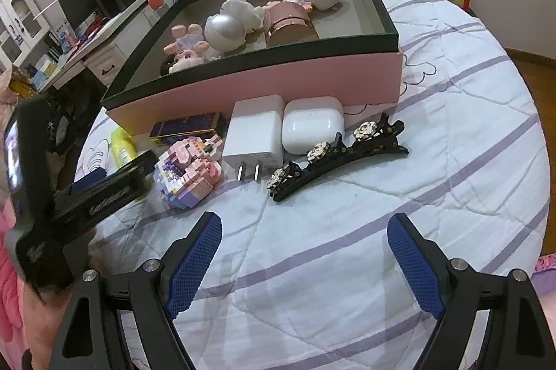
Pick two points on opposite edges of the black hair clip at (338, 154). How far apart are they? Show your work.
Actual size ≈ 8.5 cm
Edge pixels: (269, 179), (400, 133)
Size in the image = √((400 - 269)² + (179 - 133)²) = 139 px
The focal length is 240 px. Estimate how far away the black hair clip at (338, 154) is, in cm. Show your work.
Distance from the camera = focal length × actual size / size in the image = 240 × 8.5 / 139 = 14.7 cm
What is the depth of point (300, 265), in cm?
12.6
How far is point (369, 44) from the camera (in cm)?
13.6
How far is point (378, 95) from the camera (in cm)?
16.8
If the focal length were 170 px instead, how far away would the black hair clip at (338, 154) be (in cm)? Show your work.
Distance from the camera = focal length × actual size / size in the image = 170 × 8.5 / 139 = 10.4 cm
